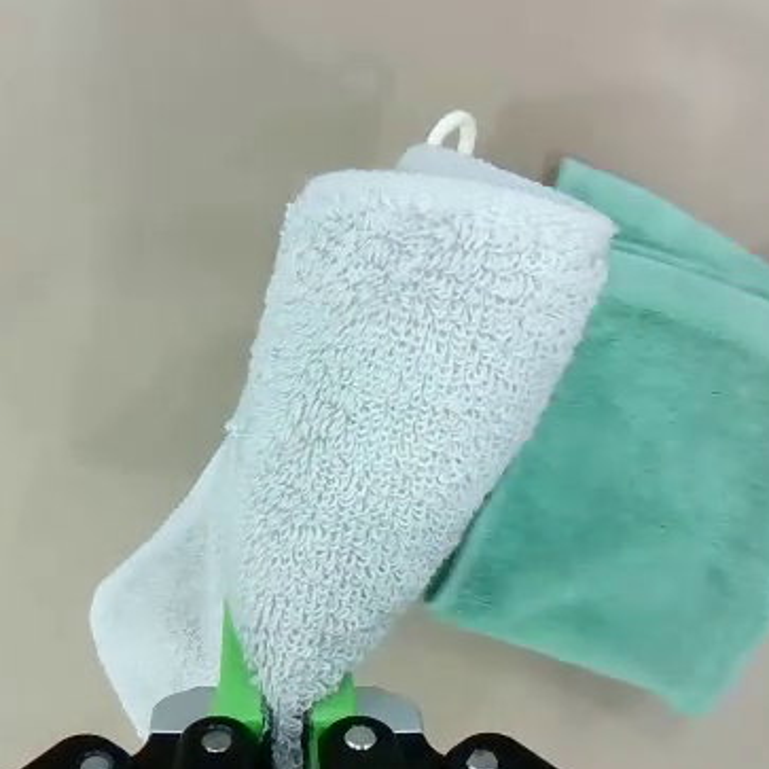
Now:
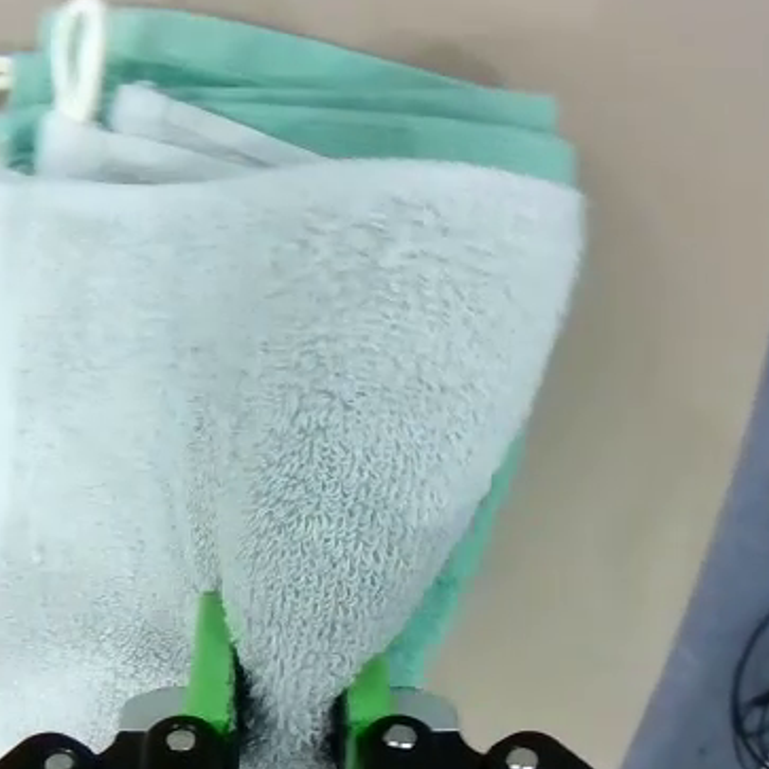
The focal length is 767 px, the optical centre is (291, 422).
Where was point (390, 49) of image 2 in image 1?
[765, 256]
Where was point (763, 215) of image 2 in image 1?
out of view
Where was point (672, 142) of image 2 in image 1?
out of view
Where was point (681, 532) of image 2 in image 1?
out of view
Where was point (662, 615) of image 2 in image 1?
out of view
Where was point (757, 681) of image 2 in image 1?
out of view
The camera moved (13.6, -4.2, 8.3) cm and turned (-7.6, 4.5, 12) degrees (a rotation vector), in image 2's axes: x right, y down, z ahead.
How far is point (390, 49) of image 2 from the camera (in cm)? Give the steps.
Same point in image 1: (765, 256)
Lens distortion: too large to triangulate
Depth by eye: about 20.8 cm
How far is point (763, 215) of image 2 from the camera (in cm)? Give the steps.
Same point in image 1: out of view, so can't triangulate
Depth by eye: about 21.4 cm
